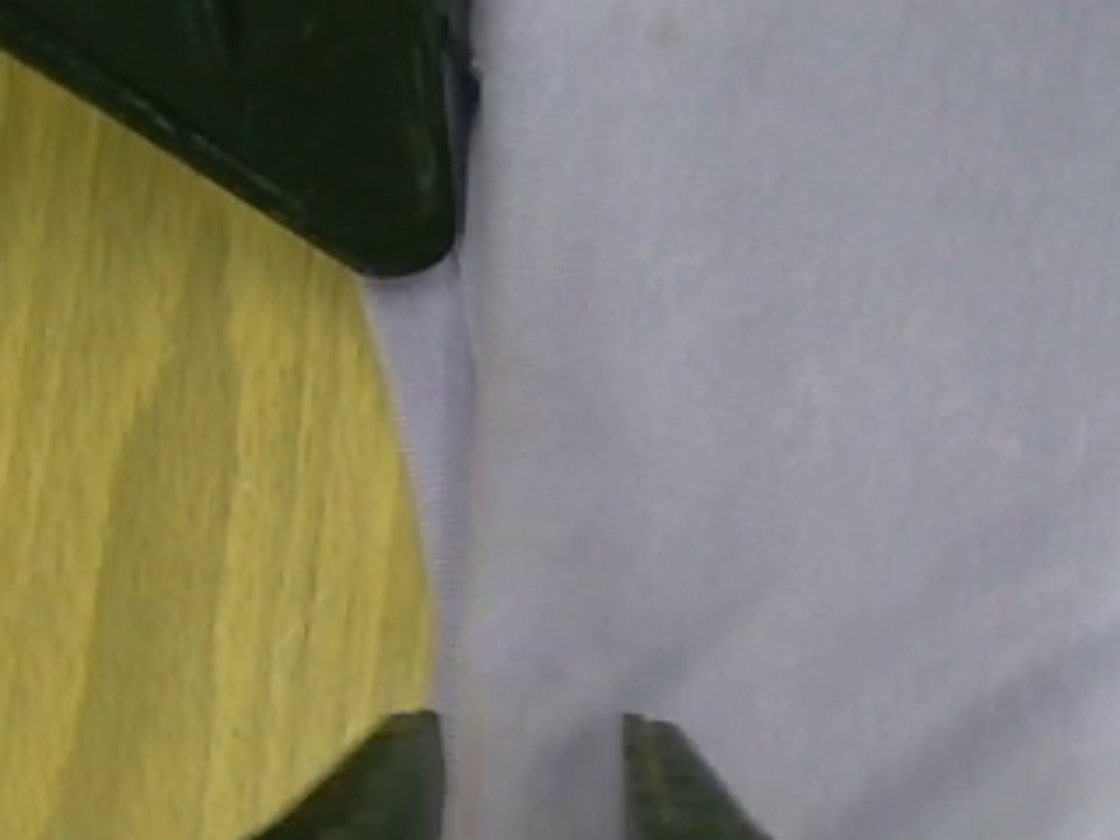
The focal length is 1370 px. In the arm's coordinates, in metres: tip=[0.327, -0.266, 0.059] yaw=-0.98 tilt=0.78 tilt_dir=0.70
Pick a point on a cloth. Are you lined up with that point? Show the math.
Cloth: pixel (1069, 292)
Going straight down, the gripper lands at: (557, 700)
Gap right in the picture: about 0.060 m
Gap up in the picture: about 0.048 m
Picture right, in the arm's axes = (cos(yaw), sin(yaw)) = (cos(-0.98), sin(-0.98)) = (0.557, -0.830)
Picture up, in the arm's axes = (-sin(yaw), cos(yaw)) = (0.830, 0.557)
Move = gap right * picture right + gap up * picture up = 0.060 * (0.557, -0.830) + 0.048 * (0.830, 0.557) = (0.073, -0.023) m
Goal = tip + move = (0.327, -0.266) + (0.073, -0.023) = (0.400, -0.289) m
Distance to move = sqrt(0.073^2 + (-0.023)^2) = 0.077 m
Lined up (within 0.02 m)? 0.077 >= 0.02, so no
